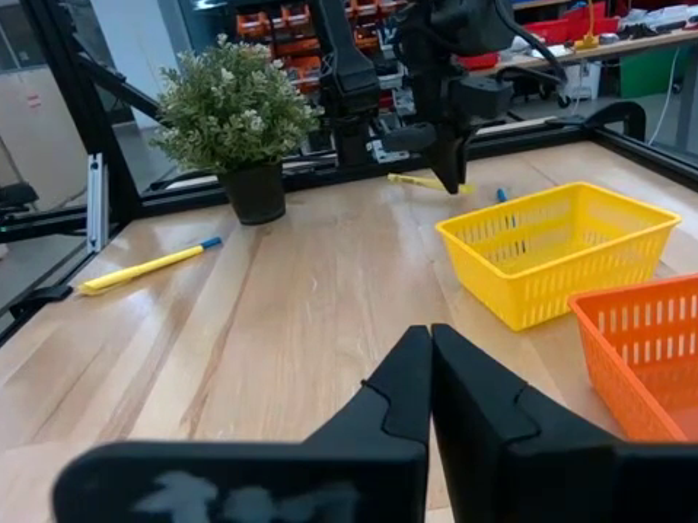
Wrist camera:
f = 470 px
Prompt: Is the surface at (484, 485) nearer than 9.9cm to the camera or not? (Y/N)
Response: Y

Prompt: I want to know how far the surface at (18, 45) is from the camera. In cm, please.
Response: It's roughly 421.8cm from the lens.

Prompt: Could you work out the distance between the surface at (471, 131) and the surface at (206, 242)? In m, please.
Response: About 0.348m, straight-line.

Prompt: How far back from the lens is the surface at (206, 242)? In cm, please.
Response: I'd estimate 59.4cm.

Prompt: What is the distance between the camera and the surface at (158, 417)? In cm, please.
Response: 33.2cm, roughly.

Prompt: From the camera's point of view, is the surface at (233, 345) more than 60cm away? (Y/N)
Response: N

